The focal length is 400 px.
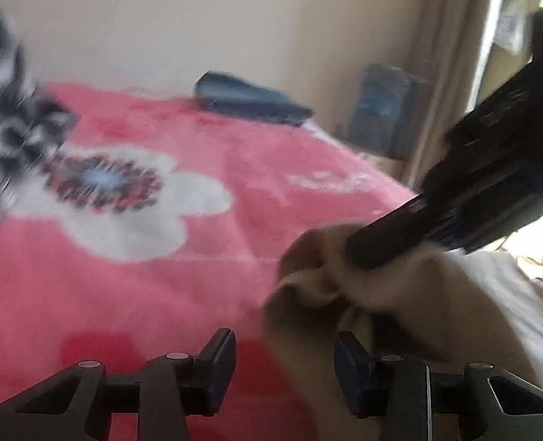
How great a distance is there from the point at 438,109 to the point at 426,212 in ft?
5.35

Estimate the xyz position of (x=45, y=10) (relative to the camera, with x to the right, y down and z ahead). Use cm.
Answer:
(-87.4, -82.5, 123.2)

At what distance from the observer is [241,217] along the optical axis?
1.213 ft

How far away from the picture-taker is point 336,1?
1.57 m

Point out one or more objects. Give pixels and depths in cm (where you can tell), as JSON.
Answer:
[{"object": "beige garment", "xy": [434, 322]}, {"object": "pink flowered bedspread", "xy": [14, 295], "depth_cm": 19.2}, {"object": "folded blue garment", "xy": [251, 98], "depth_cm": 83.9}]

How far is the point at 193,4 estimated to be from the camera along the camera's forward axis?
142.7 centimetres

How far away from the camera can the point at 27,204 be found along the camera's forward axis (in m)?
0.28

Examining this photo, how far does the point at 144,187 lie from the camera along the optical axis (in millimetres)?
377

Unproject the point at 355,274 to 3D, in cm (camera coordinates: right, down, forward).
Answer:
(3.7, 2.4, 17.6)

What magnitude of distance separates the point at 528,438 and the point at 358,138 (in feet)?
5.83

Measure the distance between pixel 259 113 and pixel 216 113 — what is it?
0.09m

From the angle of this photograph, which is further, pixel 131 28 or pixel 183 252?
pixel 131 28

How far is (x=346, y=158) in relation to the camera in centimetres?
70.0

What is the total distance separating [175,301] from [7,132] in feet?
0.66

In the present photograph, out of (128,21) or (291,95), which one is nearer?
(128,21)

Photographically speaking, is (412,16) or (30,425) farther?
(412,16)

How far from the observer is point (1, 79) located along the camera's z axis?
0.26 metres

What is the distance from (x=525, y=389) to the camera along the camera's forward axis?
0.252 feet
